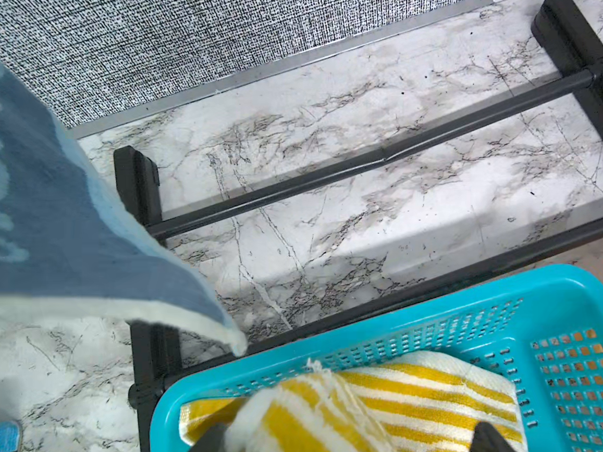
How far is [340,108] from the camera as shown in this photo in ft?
1.43

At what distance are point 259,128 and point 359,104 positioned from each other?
0.13 metres

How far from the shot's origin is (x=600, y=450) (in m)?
0.23

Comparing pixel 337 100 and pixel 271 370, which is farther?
pixel 337 100

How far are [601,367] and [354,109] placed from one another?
0.34 meters

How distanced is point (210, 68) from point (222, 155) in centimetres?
12.9

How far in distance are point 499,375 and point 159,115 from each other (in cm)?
47.9

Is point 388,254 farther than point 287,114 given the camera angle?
No

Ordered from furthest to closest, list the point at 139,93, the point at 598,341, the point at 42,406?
1. the point at 139,93
2. the point at 42,406
3. the point at 598,341

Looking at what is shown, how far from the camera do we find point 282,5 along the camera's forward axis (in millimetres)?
442

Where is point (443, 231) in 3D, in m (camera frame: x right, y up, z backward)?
(0.154, -0.006, -0.359)

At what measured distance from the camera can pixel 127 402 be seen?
1.221 feet

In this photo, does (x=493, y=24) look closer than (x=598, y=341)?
No

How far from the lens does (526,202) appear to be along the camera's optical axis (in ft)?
1.15

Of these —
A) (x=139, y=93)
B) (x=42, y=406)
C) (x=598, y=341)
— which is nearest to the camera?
(x=598, y=341)

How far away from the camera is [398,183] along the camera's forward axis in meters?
0.39

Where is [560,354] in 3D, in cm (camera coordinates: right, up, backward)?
(21.5, -10.0, -26.2)

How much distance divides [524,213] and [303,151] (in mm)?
255

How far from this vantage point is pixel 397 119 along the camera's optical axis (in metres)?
0.41

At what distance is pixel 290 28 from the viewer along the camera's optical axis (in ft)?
1.53

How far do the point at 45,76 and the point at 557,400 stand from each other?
2.139 feet

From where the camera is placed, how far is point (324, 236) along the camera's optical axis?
385 mm

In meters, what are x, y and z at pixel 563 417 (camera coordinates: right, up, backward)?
(0.223, -0.153, -0.267)
